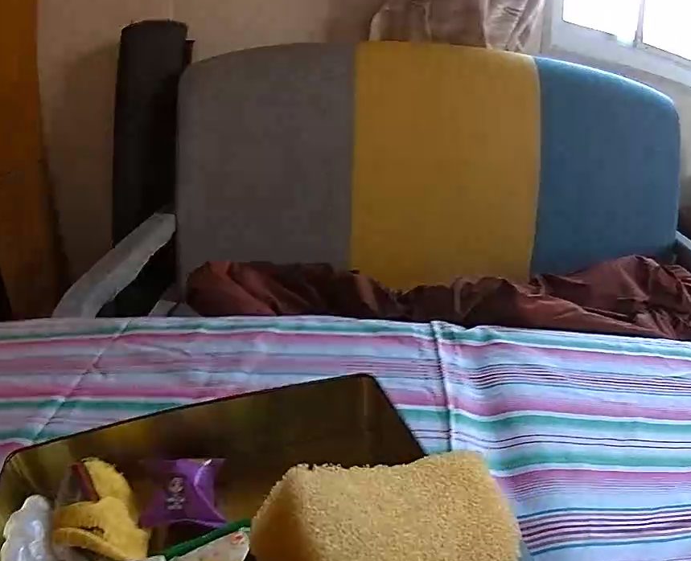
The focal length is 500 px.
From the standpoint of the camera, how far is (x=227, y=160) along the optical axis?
1006 mm

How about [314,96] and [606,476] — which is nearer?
[606,476]

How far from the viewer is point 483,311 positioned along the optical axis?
53.4cm

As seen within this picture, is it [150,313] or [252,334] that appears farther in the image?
[150,313]

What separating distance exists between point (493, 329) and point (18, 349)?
21.89 inches

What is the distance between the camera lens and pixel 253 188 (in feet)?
3.31

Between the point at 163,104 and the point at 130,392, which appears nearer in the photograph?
the point at 130,392

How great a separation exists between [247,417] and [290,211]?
725 mm

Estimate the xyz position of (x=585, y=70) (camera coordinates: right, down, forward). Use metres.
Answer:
(0.512, -0.513, 0.966)

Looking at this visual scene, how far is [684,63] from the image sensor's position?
1.17 metres

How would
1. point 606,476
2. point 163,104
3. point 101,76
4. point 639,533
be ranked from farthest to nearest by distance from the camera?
point 101,76
point 163,104
point 606,476
point 639,533

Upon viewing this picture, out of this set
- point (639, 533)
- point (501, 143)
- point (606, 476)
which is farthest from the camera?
point (501, 143)

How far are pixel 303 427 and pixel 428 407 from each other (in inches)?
4.25

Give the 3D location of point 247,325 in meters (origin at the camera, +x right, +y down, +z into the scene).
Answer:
(-0.104, 0.046, 0.520)

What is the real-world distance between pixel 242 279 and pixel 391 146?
0.50 m

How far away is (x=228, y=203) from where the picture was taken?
3.344 feet

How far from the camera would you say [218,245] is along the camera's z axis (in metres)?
1.04

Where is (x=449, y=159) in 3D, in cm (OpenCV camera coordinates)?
(20.2, -25.3, 97.8)

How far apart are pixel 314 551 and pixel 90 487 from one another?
23.6 cm

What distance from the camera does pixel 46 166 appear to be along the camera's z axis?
1.23 metres

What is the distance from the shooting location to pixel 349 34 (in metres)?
1.14

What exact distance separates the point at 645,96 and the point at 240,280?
986 millimetres

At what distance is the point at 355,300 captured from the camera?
0.60 m
